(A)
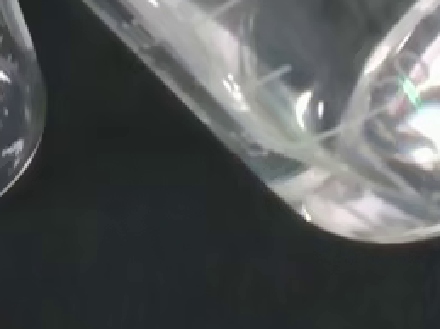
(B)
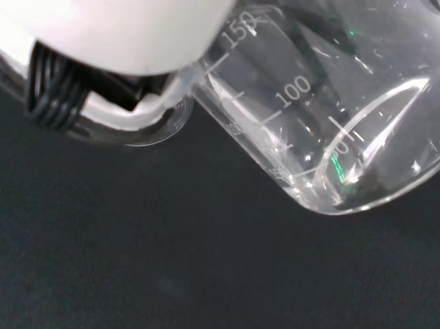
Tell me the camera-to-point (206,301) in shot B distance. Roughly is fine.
The estimated depth of point (206,301) in shot B from the camera is 0.22 m.

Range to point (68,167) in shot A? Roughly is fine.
The distance from the camera to point (68,167) in shot A is 0.25 m.

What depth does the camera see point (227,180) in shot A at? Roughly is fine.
Relative to the camera, point (227,180) in shot A sits at a depth of 0.25 m.

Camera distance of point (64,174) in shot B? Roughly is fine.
Point (64,174) in shot B appears at a camera distance of 0.24 m.

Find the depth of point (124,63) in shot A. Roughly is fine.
The camera sees point (124,63) in shot A at a depth of 0.26 m.

